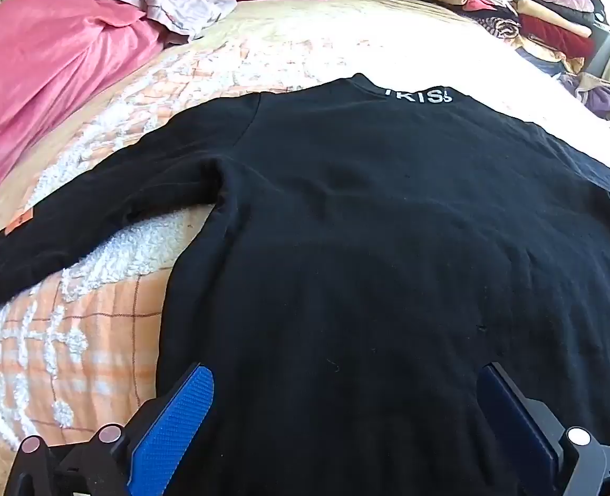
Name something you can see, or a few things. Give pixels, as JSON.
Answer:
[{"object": "pink duvet", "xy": [16, 115]}]

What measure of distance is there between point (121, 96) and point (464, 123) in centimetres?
51.1

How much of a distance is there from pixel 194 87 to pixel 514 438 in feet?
1.693

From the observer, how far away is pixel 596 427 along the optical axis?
0.124 metres

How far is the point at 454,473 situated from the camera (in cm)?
12.5

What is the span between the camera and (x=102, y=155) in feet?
1.021

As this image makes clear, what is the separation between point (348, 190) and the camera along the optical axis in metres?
0.242

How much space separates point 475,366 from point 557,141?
370 mm

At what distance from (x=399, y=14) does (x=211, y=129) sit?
3.437 feet

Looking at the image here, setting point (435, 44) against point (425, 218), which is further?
point (435, 44)

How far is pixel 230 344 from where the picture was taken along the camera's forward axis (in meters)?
0.156

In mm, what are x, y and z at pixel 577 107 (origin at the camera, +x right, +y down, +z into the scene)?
(582, -335, 480)

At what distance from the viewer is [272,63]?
0.469m

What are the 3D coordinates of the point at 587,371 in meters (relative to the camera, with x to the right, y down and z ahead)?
(0.189, 0.080, 0.145)

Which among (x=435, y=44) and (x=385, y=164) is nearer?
(x=385, y=164)

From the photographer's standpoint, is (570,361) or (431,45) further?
(431,45)

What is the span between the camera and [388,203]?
0.754 ft

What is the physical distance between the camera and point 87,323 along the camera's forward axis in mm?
177
